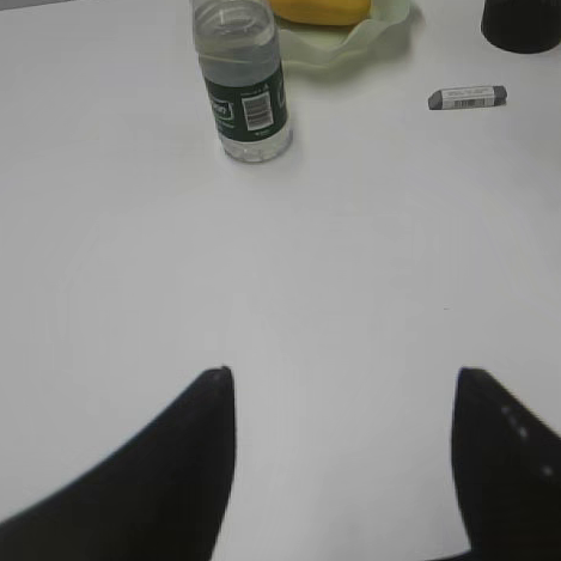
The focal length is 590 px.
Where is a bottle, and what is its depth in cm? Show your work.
Pixel: (247, 75)
Endpoints: (203, 77), (281, 67)
Size in pixels = √((281 − 203)² + (77 − 67)²) = 79 px
True size ≈ 5.7 cm
Distance from the camera = focal length × true size / size in pixels = 590 × 5.7 / 79 = 42.6 cm
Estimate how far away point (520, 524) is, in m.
0.081
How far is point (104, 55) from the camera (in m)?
0.579
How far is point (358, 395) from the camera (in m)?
0.361
